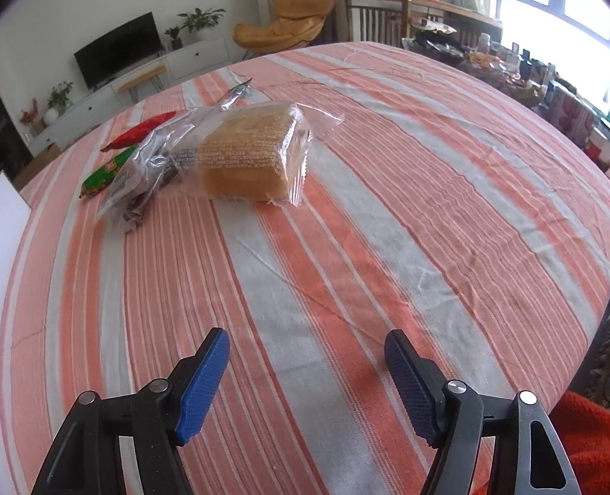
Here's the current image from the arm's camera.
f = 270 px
Checking: how far is point (314,429) from my camera right now? No need to be exact.
Answer:
Approx. 102 millimeters
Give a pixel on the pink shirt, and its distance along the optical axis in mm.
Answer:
I don't see any pink shirt in this image.
Depth of the green packet from the viewer? No need to be exact.
Answer:
Approx. 236 millimeters
How far from the camera would you say point (508,206) is? No need to be exact.
Answer:
Approx. 168 millimeters
